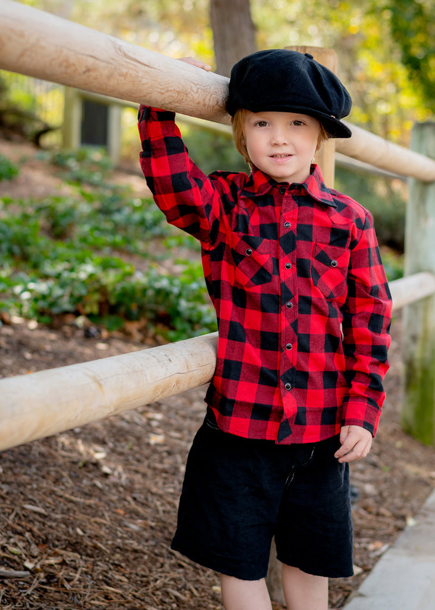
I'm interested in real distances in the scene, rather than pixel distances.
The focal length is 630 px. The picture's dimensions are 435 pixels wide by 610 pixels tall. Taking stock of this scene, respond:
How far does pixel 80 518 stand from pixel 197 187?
124 cm

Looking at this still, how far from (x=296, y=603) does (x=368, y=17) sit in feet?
30.9

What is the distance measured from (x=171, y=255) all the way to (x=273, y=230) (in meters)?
4.01

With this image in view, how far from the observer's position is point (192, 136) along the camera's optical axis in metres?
9.94

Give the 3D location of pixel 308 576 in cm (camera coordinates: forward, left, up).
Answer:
(161, -23, -70)

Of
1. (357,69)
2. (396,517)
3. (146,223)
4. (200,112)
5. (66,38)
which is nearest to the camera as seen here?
(66,38)

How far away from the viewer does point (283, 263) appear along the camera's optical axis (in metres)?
1.42

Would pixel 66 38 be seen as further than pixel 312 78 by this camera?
No

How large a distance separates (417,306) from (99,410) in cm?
259

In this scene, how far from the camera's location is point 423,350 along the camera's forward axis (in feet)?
11.0

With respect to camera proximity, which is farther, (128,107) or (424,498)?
(128,107)

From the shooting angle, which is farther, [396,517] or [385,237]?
[385,237]

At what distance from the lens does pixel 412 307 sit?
3.35m

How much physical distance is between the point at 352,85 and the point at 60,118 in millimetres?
5167

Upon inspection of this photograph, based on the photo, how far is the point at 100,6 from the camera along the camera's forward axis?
1480cm

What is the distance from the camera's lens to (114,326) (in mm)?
3613

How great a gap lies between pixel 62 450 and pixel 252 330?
1.28 m

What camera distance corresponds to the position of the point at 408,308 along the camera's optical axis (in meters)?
3.35

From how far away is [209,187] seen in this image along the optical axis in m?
1.43

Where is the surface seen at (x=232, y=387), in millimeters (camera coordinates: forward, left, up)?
(1432, -34, -188)

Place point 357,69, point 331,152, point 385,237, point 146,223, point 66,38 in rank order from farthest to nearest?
point 357,69
point 385,237
point 146,223
point 331,152
point 66,38

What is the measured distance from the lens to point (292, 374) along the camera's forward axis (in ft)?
4.67

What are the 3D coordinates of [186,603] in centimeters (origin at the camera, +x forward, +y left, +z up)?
(188, 9, -89)
